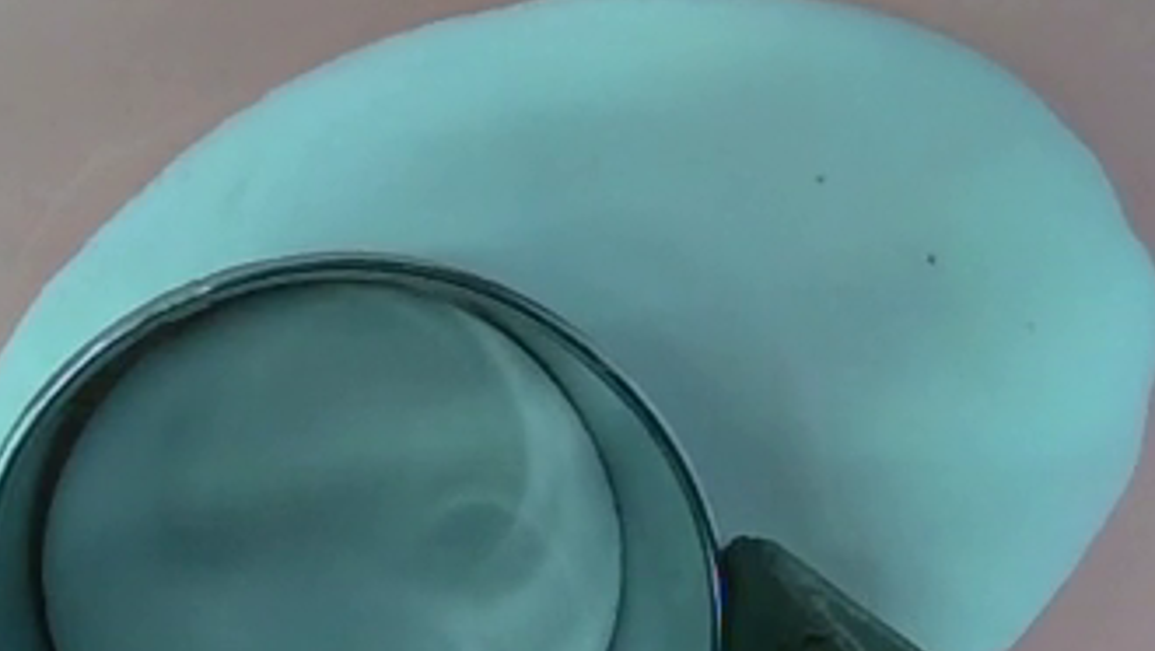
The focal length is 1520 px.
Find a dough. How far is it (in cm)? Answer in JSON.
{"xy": [327, 519], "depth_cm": 16.0}
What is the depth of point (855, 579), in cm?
16.1
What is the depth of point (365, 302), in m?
0.159
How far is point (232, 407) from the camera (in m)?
0.159
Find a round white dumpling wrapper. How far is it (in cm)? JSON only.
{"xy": [740, 169], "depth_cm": 16.0}
